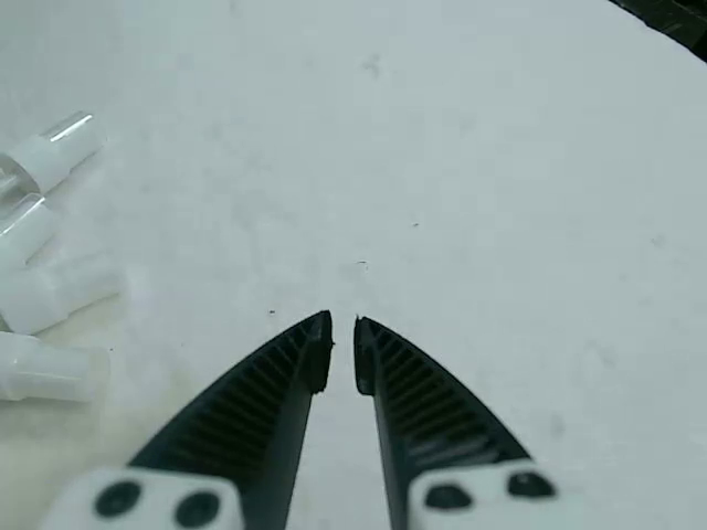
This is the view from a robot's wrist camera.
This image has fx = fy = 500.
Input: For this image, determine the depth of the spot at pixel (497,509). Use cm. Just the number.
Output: 6.9
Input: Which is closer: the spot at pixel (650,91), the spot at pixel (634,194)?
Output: spot at pixel (634,194)
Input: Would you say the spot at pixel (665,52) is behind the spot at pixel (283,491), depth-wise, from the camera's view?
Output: Yep.
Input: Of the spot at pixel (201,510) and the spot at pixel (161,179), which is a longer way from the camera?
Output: spot at pixel (161,179)
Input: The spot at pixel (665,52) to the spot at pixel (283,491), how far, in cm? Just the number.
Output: 42.6
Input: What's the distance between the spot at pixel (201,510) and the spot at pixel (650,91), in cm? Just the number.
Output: 38.3
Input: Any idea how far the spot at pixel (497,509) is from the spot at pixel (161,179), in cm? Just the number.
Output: 22.4
